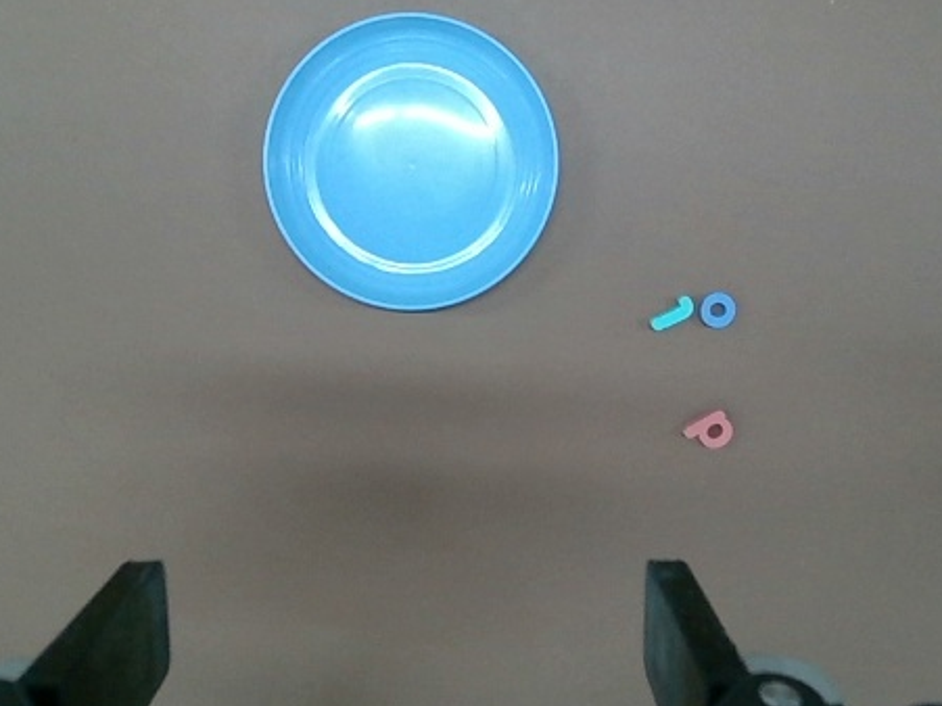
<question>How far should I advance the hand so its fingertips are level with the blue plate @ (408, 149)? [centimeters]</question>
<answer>~40.5 cm</answer>
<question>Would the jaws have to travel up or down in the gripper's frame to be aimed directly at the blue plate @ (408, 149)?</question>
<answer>up</answer>
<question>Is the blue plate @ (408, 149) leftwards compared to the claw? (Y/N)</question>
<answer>Y</answer>
